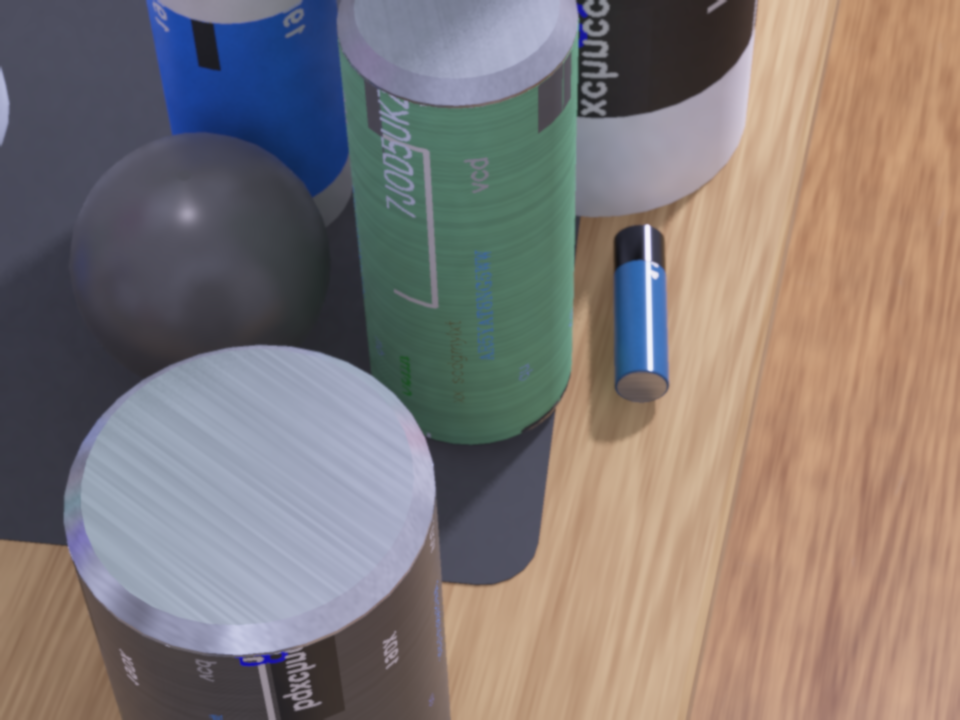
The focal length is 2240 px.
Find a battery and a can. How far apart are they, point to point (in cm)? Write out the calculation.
Battery: at (640, 314), depth ≈ 58.8 cm
Can: at (261, 544), depth ≈ 43.4 cm
Offset in the image plane ≈ 9.7 cm
Depth offset = 58.8 − 43.4 = 15.4 cm
Distance = √(offset in the image plane² + depth offset²) = √(9.7² + 15.4²) = 18.2 cm
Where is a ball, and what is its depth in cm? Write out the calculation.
Position in the image: (198, 253)
Edges: (70, 274), (323, 223)
Size in the image = √((323 − 70)² + (274 − 223)²) = 258 px
True size ≈ 6.5 cm
Distance = focal length × true size / size in the image = 2240 × 6.5 / 258 = 56.4 cm
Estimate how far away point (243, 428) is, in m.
0.451
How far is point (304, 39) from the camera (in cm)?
56.9
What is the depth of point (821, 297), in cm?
160.7
